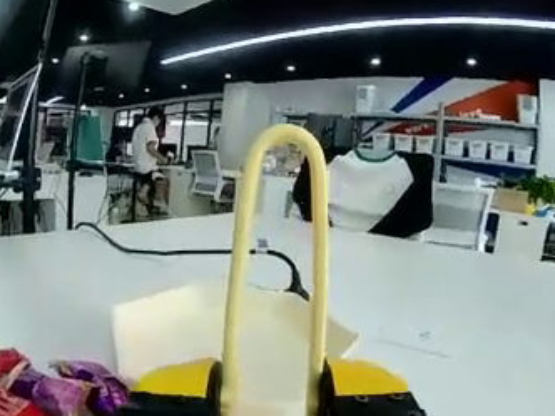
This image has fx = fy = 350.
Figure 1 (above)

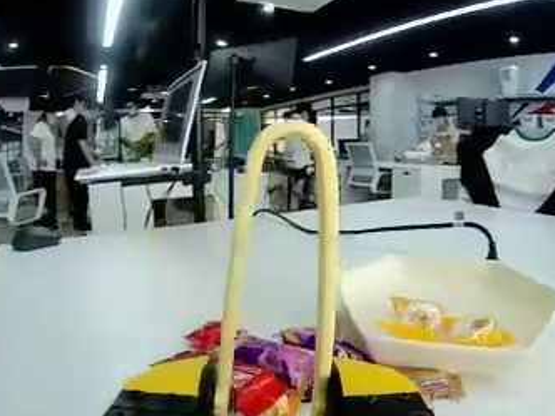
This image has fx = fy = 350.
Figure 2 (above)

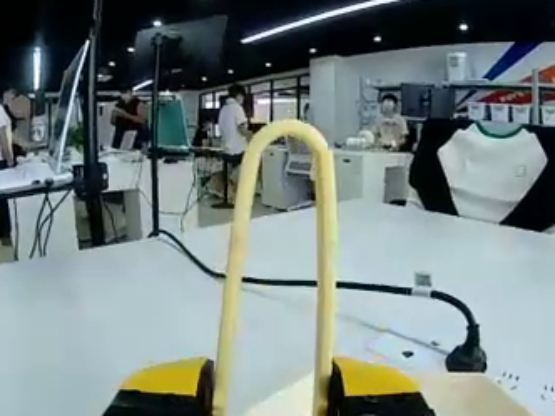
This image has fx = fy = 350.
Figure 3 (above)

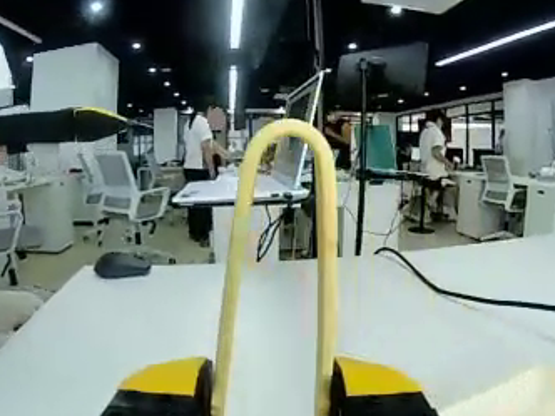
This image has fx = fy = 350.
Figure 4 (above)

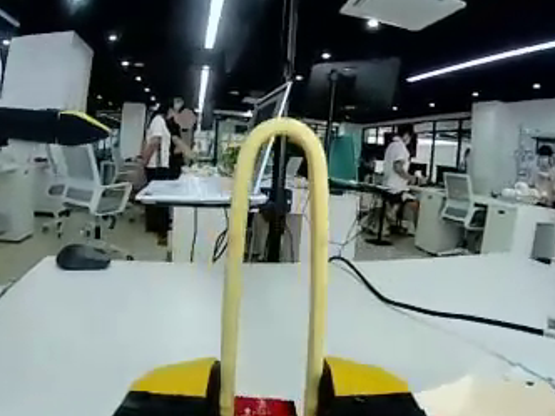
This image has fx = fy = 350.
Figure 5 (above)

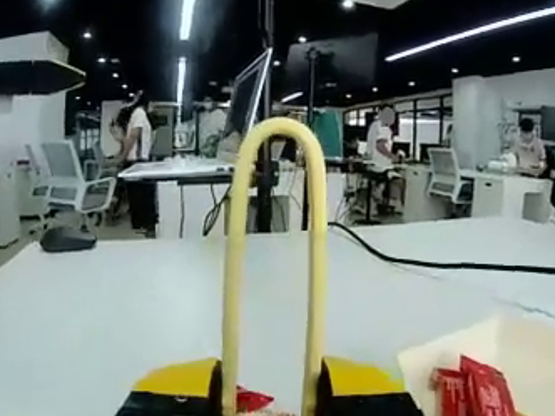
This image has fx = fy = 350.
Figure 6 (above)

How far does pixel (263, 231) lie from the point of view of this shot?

0.89 m

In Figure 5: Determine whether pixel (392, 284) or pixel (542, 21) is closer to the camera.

pixel (392, 284)

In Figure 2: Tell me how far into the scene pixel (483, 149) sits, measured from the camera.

1.00 m

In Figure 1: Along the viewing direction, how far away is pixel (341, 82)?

5.28 m

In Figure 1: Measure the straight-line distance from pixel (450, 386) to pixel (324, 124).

3.81 m

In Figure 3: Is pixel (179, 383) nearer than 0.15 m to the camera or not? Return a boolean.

true

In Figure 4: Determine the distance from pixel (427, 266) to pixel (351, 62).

1.59 m

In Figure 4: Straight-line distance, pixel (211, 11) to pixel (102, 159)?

2.26 m

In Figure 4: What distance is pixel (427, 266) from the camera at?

0.58 m

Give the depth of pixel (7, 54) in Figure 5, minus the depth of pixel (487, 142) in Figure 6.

-1.32 m

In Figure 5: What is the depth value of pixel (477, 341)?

0.37 m

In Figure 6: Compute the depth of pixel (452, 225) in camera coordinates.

0.76 m

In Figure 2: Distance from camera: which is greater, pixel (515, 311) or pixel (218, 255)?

pixel (218, 255)

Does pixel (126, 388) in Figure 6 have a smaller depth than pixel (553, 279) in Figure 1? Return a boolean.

true

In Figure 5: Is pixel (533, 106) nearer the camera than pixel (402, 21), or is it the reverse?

pixel (402, 21)

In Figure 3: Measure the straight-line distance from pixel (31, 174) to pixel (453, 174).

1.00 m

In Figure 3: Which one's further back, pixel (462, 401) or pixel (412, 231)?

pixel (412, 231)

